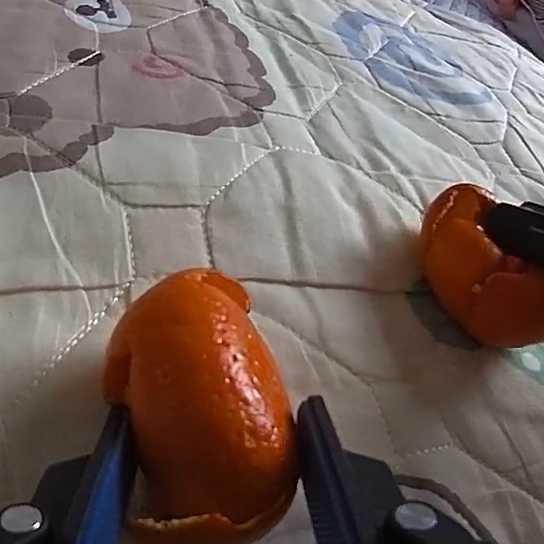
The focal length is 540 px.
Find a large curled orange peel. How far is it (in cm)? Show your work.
Pixel: (188, 363)
Endpoints: (132, 425), (286, 395)
Span in pixels = √((286 − 132)² + (425 − 395)²) = 157 px
True span ≈ 3.3 cm
Distance = focal length × true span / span in pixels = 540 × 3.3 / 157 = 11.4 cm
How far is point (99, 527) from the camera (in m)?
0.081
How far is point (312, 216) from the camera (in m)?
0.198
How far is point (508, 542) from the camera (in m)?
0.133
